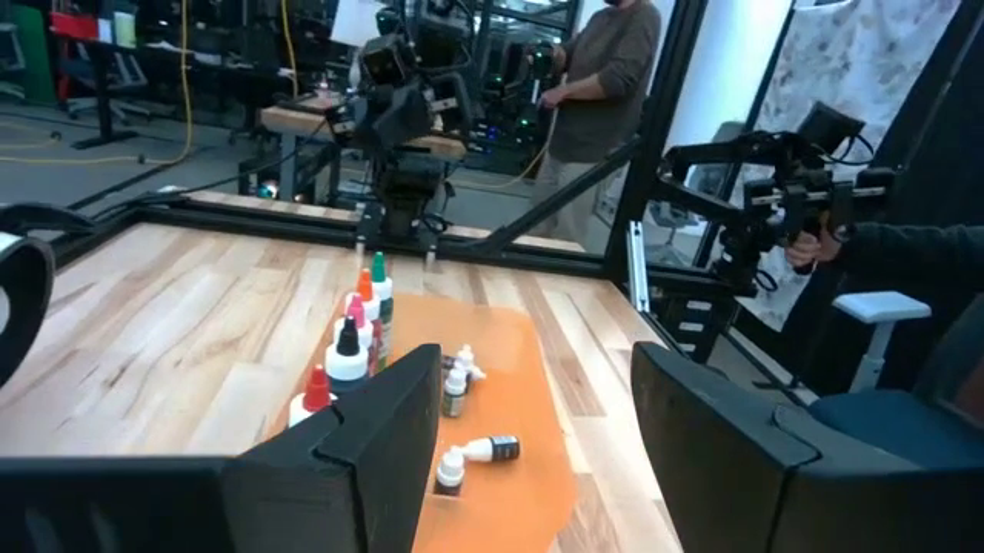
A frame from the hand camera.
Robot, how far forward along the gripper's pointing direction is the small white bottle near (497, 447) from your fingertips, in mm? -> 225
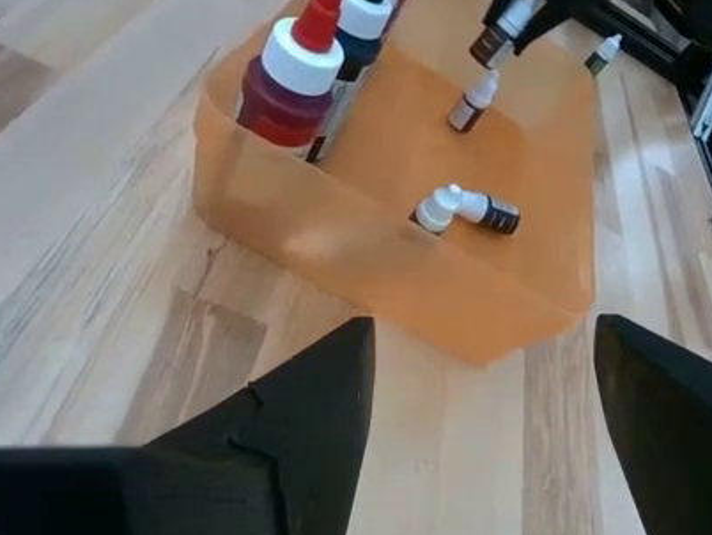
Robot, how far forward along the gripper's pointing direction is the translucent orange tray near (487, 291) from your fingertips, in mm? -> 124
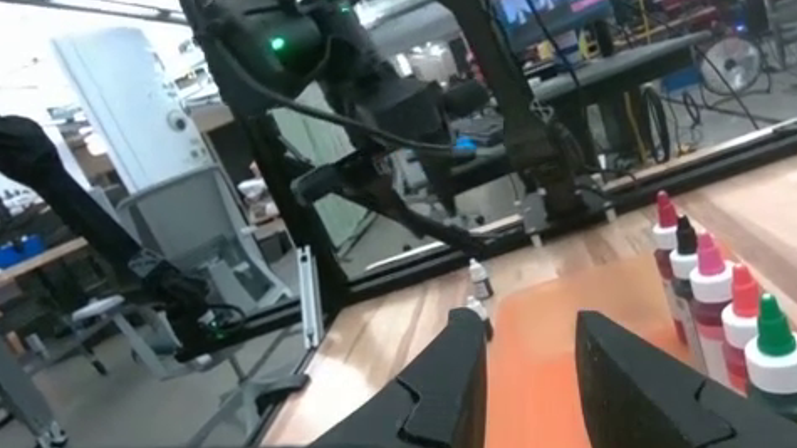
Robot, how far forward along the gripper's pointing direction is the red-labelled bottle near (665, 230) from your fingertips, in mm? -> 275
